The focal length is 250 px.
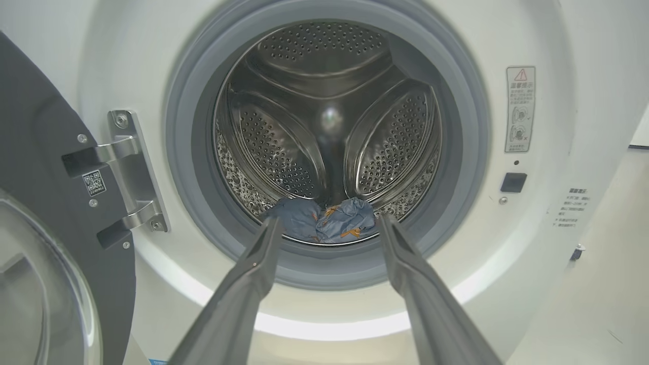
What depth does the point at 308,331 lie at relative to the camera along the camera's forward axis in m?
0.374

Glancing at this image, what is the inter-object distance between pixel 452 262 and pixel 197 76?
349 millimetres

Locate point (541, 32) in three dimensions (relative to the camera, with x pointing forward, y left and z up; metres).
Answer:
(0.200, -0.183, 0.138)

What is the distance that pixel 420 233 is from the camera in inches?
11.92

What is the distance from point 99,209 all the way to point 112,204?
0.013 m

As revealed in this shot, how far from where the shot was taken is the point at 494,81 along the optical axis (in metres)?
0.227

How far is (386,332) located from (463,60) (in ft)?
1.174

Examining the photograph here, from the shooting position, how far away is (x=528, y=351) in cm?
61.2

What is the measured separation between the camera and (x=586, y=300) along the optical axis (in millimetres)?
802

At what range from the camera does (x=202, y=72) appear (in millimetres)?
215

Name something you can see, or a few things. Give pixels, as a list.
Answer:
- washing machine door [35,152]
- blue clothes [325,220]

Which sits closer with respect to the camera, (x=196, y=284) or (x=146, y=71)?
(x=146, y=71)

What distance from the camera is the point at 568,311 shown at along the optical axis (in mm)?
749

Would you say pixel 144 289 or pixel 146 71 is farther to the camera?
pixel 144 289

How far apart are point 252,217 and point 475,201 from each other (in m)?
0.277

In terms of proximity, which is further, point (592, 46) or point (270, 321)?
point (270, 321)

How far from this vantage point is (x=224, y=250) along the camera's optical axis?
307mm

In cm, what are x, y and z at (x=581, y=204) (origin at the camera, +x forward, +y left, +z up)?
(24.7, -26.6, -1.0)
